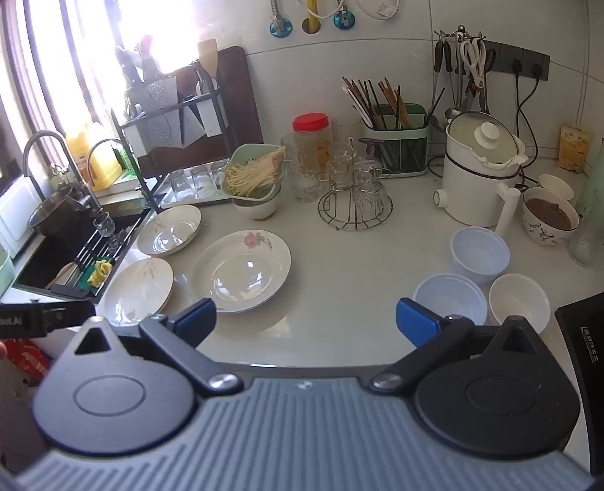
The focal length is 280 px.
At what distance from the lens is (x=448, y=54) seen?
510mm

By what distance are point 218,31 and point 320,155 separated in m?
0.436

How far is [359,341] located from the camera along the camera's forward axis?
38.9cm

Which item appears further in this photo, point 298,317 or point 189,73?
point 189,73

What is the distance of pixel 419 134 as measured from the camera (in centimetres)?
61.1

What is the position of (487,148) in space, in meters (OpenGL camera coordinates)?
(0.359, 0.162, -0.448)

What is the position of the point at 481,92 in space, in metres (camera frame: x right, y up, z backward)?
(0.426, 0.333, -0.512)

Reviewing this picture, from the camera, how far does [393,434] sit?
0.038 metres

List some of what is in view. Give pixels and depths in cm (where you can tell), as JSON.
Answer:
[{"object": "rose-patterned plate", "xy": [241, 270], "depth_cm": 52.8}, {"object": "wire glass stand", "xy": [352, 206]}, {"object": "white kettle", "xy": [479, 177], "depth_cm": 44.3}, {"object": "chopstick holder", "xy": [394, 147], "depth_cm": 64.8}]

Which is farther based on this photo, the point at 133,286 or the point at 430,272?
the point at 133,286

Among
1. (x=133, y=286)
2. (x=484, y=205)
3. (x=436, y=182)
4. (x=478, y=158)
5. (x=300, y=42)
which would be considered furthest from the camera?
(x=436, y=182)

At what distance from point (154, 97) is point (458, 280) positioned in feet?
2.398

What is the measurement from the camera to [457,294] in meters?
0.395

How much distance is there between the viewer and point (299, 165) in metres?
0.612

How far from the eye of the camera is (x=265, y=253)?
546 mm

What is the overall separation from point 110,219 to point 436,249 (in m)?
0.969

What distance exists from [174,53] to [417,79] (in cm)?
66.9

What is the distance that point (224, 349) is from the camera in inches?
16.09
